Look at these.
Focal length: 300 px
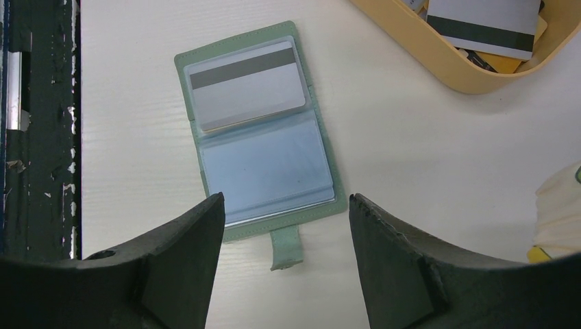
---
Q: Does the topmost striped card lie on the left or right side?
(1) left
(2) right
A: 2
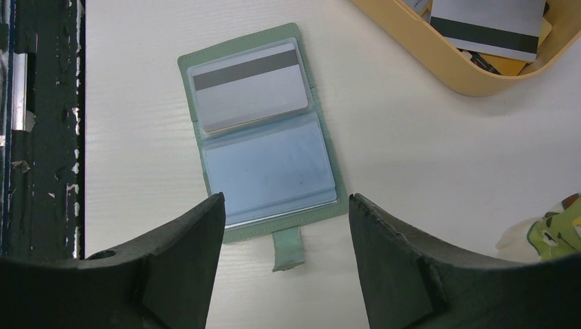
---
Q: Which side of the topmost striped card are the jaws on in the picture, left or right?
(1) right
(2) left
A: 2
